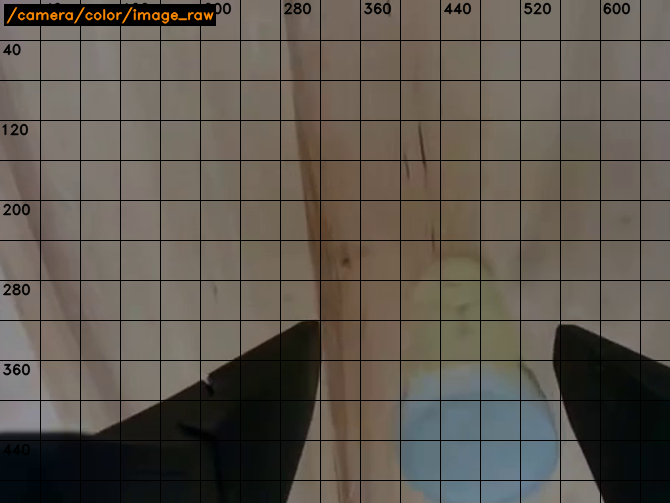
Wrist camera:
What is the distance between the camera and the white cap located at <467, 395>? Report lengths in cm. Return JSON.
{"value_cm": 7.0}
